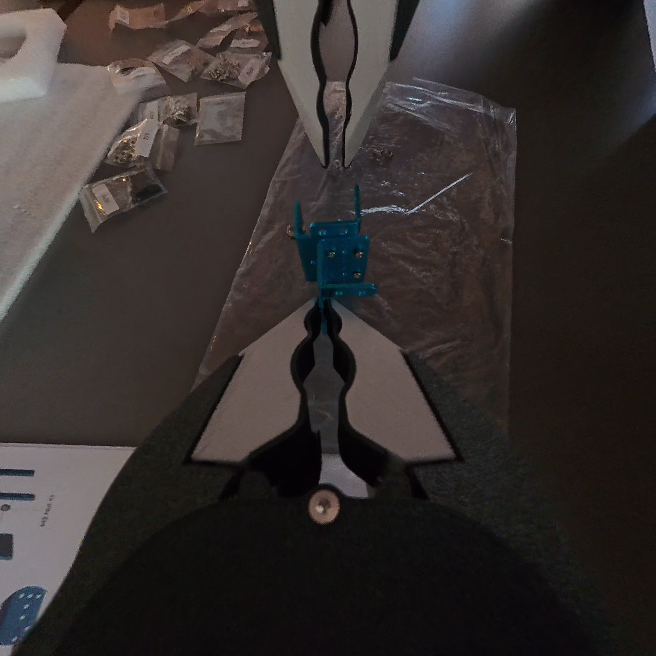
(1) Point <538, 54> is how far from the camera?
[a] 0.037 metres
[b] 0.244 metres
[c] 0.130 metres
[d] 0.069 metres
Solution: [b]
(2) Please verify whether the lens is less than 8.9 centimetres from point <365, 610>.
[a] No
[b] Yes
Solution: [b]
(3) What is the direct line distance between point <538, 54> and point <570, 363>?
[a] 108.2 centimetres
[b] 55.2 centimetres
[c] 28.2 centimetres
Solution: [c]
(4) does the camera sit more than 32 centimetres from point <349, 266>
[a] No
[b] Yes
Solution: [a]
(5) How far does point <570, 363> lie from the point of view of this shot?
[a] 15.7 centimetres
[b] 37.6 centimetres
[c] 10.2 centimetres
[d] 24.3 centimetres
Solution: [a]
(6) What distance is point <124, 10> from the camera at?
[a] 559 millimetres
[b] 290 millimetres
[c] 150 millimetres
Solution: [b]
